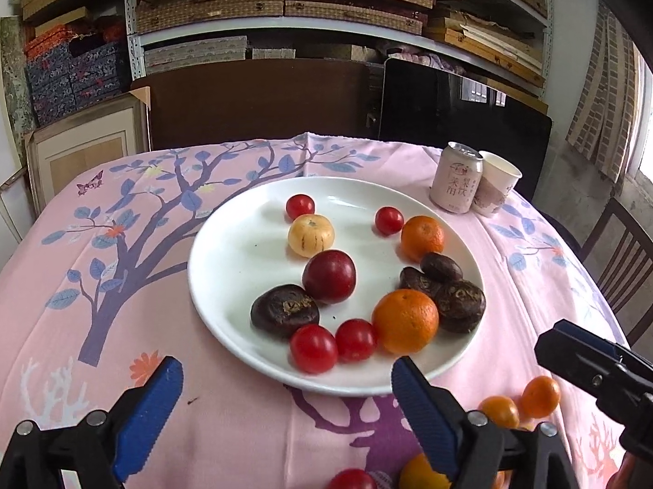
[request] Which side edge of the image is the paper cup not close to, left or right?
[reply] left
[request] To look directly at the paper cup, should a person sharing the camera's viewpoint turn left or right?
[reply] right
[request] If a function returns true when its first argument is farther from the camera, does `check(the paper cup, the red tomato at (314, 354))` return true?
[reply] yes
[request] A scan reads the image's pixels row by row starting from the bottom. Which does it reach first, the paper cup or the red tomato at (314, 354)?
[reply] the red tomato
